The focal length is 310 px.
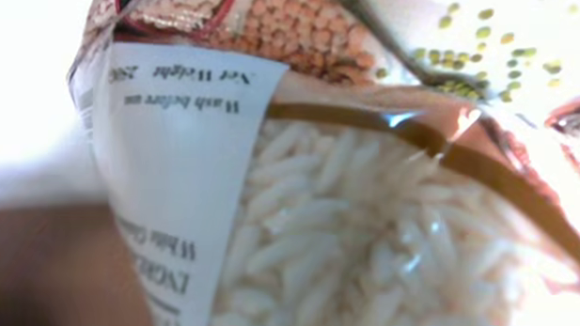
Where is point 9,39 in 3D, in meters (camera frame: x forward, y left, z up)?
(0.290, 0.272, 0.120)

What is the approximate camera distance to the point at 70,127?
391mm

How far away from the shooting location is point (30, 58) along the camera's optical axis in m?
0.306

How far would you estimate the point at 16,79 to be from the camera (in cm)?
32.4

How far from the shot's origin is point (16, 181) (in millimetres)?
478

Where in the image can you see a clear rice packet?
[345, 210]

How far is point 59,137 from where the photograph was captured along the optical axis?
15.90 inches

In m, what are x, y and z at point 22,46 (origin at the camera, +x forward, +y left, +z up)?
(0.296, 0.265, 0.116)

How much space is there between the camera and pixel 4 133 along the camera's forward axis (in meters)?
0.390

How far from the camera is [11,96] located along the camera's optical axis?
1.121 ft

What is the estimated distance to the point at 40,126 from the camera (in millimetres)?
385
